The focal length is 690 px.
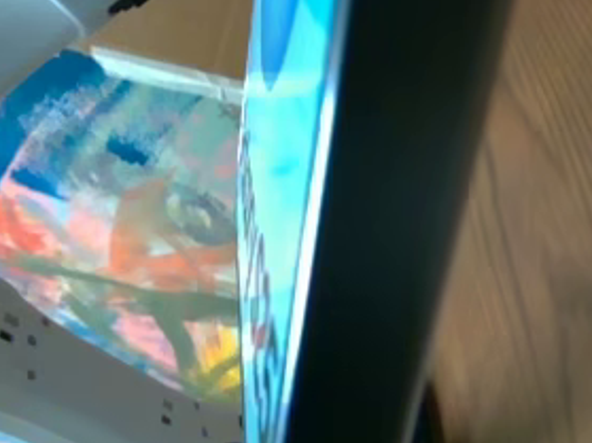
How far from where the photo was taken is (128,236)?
110.0 cm

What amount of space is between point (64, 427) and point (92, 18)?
0.22 m

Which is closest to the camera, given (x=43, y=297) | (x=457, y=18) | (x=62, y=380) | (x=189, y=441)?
(x=457, y=18)

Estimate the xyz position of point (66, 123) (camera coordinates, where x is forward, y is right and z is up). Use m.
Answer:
(0.945, -0.320, 0.135)

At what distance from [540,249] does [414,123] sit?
41.9 centimetres

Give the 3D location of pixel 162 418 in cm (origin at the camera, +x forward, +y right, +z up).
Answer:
(38.6, -7.7, -11.3)

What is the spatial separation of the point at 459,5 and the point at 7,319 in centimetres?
33.2

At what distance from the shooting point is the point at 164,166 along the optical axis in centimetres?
100.2

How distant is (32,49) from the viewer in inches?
8.39

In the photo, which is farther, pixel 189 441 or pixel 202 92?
pixel 202 92

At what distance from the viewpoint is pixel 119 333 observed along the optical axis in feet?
4.17

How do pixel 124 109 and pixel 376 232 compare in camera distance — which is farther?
pixel 124 109

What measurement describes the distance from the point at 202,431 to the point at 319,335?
376mm

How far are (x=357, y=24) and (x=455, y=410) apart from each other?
48.9 centimetres

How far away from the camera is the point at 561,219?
0.43m

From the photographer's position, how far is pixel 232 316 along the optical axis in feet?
4.06

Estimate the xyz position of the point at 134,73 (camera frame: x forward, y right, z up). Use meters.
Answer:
(0.887, -0.210, 0.192)

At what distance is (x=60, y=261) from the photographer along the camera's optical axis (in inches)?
44.67

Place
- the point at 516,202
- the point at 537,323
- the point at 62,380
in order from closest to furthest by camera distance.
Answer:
the point at 62,380 → the point at 537,323 → the point at 516,202

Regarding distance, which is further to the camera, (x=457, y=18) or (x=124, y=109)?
(x=124, y=109)

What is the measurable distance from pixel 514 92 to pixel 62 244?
81.4cm

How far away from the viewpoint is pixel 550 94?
46.6 centimetres

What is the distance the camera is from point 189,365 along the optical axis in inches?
52.82
